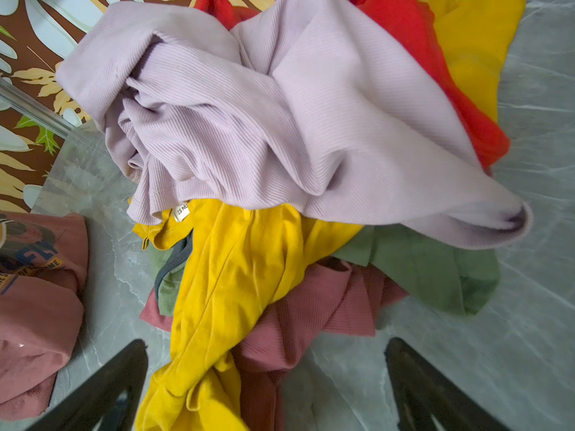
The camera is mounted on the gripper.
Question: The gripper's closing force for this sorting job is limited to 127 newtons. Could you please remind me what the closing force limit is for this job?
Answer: The closing force limit is 127 newtons.

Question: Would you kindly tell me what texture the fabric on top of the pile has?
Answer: Fine ribbed lines

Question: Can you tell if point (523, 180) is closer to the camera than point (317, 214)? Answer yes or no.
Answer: No

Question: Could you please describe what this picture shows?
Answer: A loose pile of lavender, yellow, red, green and dusty pink clothes lies on a grey surface, with another pink garment to the left and dark gripper fingers at the bottom edge.

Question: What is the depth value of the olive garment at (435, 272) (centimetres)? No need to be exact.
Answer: 16cm

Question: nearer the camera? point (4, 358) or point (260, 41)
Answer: Point (260, 41)

